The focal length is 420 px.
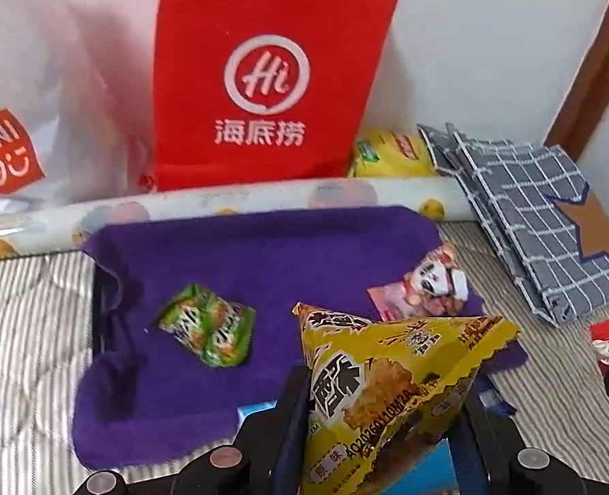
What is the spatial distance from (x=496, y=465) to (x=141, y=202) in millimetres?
389

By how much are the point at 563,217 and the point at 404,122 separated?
0.908 feet

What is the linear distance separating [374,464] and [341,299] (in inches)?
12.27

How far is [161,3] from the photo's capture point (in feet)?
1.03

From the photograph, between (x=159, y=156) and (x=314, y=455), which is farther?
(x=159, y=156)

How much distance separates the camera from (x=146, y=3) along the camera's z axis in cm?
39.4

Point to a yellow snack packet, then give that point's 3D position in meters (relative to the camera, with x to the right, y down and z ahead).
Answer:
(392, 392), at (0.017, 0.030, 0.081)

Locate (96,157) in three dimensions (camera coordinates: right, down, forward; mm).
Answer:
(-213, -91, 383)

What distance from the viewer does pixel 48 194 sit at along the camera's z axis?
1.194 ft

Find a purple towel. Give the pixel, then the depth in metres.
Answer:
(289,271), 0.408 metres

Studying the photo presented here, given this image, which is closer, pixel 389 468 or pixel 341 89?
pixel 389 468

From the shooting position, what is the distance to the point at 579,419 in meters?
0.32

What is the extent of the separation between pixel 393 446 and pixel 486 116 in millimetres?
667

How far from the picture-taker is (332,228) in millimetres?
448

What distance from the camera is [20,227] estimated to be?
34.8cm

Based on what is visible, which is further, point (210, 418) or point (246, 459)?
point (210, 418)

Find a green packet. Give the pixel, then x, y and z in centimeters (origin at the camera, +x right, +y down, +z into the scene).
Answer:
[208,325], at (-7.3, 5.7, 30.7)

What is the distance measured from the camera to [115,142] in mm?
407

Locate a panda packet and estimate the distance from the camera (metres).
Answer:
(433, 282), 0.340 metres

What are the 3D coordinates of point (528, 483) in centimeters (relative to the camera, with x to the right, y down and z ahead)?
(3.9, 4.3, 5.9)

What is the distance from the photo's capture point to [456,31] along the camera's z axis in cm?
51.1

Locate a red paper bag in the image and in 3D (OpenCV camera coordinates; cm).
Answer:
(261, 64), at (-4.7, -17.7, 38.3)
